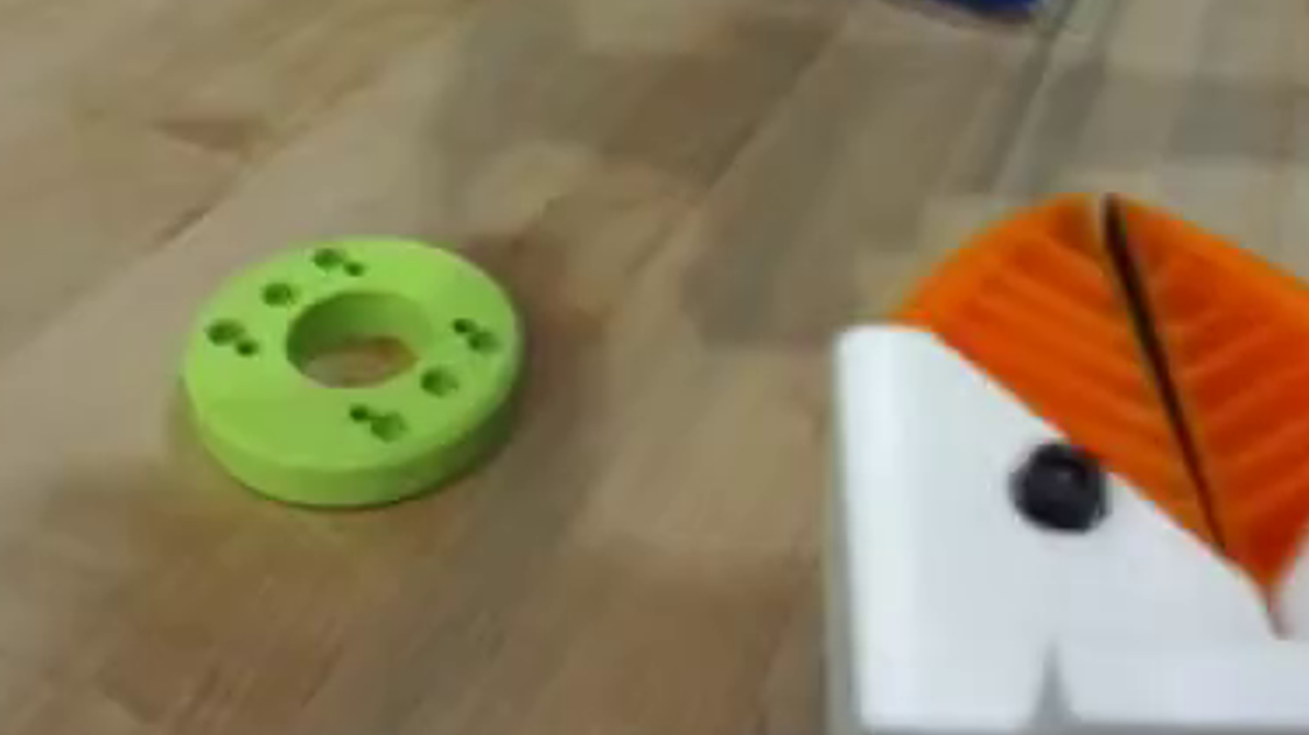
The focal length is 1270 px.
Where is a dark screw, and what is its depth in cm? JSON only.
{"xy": [1058, 488], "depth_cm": 11.0}
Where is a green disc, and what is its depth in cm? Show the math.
Pixel: (344, 442)
Edge pixels: (183, 372), (516, 372)
Span in pixels = 516 - 183 = 333 px
True span: about 8.6 cm
Depth = focal length * true span / span in pixels = 1270 * 8.6 / 333 = 32.8 cm
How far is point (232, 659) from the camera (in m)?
0.29
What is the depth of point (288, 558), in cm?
31.8
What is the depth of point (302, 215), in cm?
41.9
